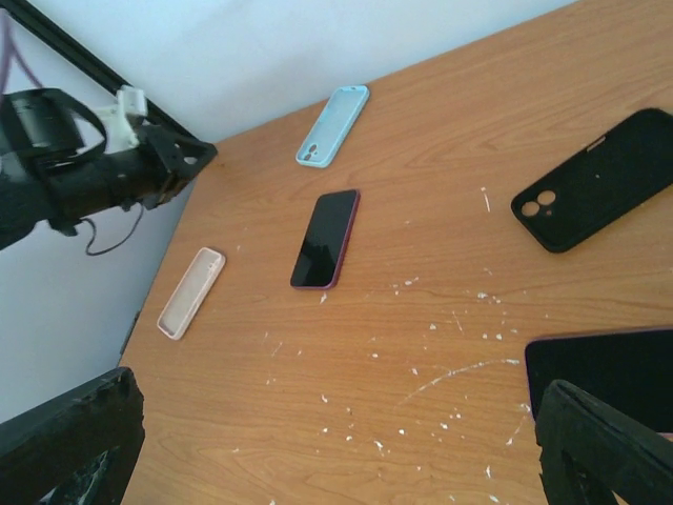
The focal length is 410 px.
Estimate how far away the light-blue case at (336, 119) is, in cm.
68.6
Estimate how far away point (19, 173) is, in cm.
37.3
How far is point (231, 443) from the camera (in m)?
0.48
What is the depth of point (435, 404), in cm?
36.8
